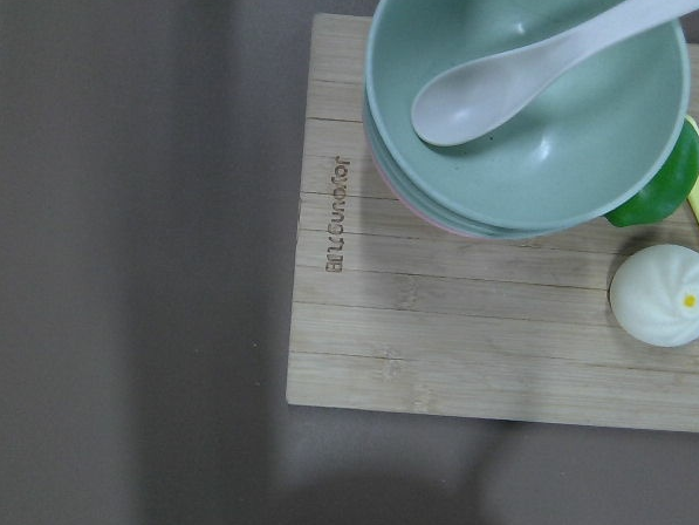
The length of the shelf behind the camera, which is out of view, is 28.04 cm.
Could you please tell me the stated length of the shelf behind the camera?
The shelf behind the camera is stated to be 28.04 cm long.
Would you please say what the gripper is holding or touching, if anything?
Nothing visible; no gripper in view.
Give an estimate of the distance between the spot at pixel (309, 285) and the spot at pixel (230, 148). Round it.
10 centimeters
Depth reading at the spot at pixel (230, 148)? Round it.
34 centimeters
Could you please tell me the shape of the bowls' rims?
Round
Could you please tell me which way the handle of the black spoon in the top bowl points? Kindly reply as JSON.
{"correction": "The spoon in the top bowl is white, not black.", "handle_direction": "toward the upper right"}
